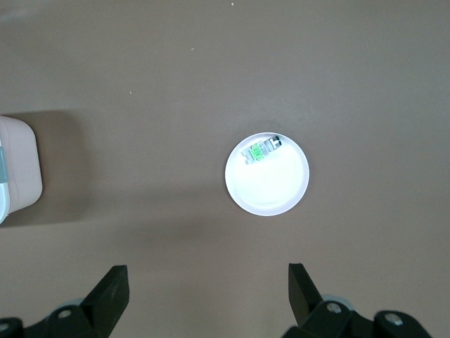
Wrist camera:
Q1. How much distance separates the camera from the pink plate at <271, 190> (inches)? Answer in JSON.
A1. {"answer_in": 24.2}

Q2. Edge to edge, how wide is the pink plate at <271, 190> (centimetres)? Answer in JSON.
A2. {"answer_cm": 18.4}

